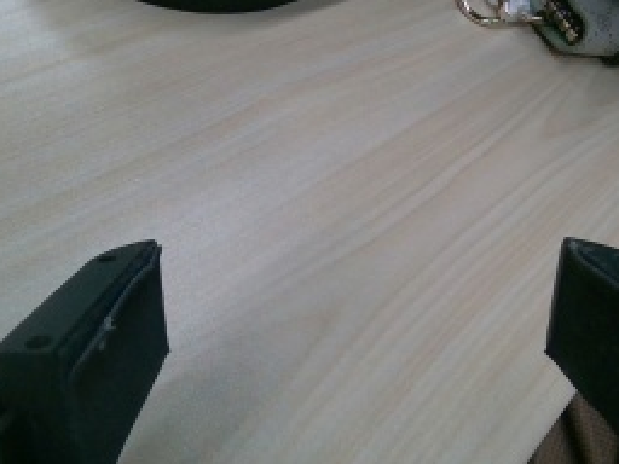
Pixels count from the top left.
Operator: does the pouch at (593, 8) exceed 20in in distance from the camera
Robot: nope
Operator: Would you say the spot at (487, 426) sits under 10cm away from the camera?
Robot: nope
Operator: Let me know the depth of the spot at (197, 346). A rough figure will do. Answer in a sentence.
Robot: The range from the camera to the spot at (197, 346) is 14cm.
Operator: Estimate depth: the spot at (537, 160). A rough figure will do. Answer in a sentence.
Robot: From the viewpoint of this photo, the spot at (537, 160) is 22cm away.
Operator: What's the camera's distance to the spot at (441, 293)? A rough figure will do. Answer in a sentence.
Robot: From where the picture was taken, the spot at (441, 293) is about 18cm away.
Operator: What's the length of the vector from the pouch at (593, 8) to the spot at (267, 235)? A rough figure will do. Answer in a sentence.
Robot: The spot at (267, 235) lies at a distance from the pouch at (593, 8) of about 21cm.
